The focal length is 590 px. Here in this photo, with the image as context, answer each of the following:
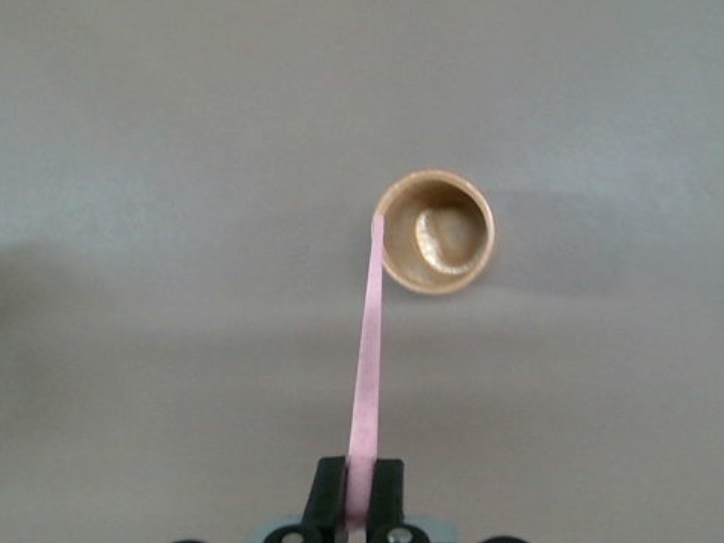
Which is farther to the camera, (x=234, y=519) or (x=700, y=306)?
(x=234, y=519)

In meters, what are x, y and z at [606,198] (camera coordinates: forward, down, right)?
(0.468, -0.060, 0.199)

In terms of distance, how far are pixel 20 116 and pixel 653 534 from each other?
2.356 feet

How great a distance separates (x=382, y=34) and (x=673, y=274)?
0.317 meters

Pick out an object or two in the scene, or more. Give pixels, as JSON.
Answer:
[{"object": "stick", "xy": [367, 365]}]

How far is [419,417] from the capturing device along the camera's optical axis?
1.716 ft

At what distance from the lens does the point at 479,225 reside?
48.8 centimetres

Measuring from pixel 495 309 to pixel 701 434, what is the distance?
0.195 metres

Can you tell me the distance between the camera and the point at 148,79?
1.895 ft

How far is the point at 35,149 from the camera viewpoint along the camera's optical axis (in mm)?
618

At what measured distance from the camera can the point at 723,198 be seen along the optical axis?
443 millimetres

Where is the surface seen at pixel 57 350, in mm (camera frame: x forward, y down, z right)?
(626, 82, -315)

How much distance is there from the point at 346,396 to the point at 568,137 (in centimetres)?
29.8

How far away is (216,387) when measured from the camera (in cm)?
57.7

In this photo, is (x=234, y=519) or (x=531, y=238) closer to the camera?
(x=531, y=238)

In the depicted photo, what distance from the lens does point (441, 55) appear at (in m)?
0.498

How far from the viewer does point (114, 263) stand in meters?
0.600

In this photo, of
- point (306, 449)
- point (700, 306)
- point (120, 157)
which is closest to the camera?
point (700, 306)
